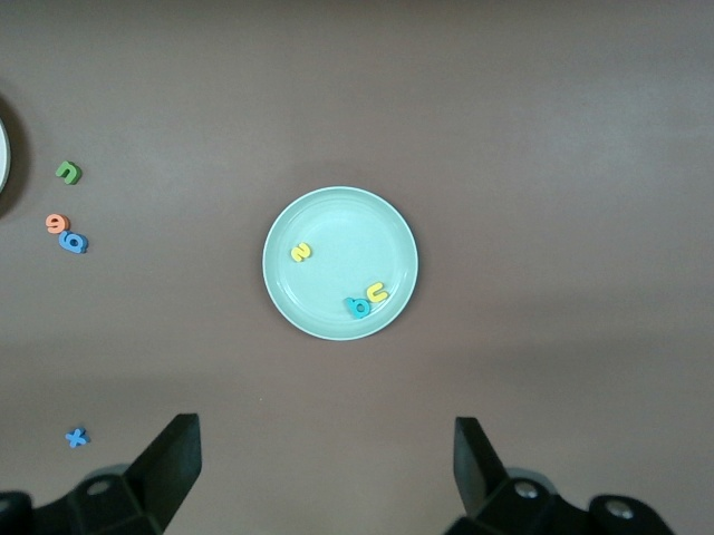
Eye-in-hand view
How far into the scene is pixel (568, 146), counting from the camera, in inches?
roughly 21.9 in
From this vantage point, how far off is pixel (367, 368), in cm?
roughly 59.9 cm
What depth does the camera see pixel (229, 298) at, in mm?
roughly 589 mm
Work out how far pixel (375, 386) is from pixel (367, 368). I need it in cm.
roughly 2.8 cm
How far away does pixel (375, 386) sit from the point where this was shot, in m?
roughly 0.602 m
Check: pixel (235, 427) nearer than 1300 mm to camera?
yes
